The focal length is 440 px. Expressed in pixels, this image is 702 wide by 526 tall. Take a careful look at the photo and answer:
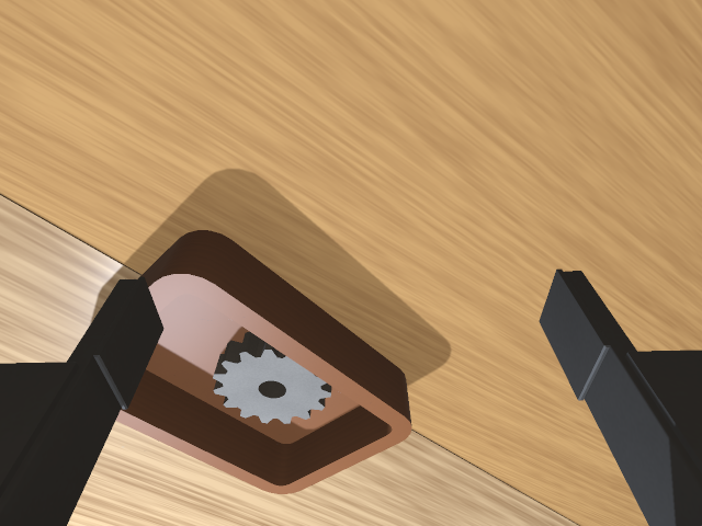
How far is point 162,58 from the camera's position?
11.8 cm

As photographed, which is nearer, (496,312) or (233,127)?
(233,127)

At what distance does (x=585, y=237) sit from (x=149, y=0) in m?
0.15

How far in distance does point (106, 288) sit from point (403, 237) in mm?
111

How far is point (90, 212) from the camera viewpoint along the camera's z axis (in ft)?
0.48

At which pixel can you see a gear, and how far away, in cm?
(267, 396), 18.2 cm

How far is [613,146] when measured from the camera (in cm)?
13.2

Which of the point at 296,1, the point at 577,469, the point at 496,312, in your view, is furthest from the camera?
the point at 577,469

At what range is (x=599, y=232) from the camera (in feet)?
0.49

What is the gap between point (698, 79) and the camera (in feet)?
0.40

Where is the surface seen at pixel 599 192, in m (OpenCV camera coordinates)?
(0.079, -0.023, 0.141)

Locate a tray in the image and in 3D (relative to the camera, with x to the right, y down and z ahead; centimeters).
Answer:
(290, 327), at (-2.0, 2.2, 14.9)

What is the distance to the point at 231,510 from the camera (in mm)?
271

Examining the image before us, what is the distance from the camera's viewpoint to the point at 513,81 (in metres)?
0.12

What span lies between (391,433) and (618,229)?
0.11 m

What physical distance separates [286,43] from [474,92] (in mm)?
53

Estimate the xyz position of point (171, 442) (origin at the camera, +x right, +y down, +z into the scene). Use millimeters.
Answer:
(-74, 74, 183)

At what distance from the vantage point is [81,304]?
0.17 metres

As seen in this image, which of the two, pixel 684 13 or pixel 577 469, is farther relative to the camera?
pixel 577 469
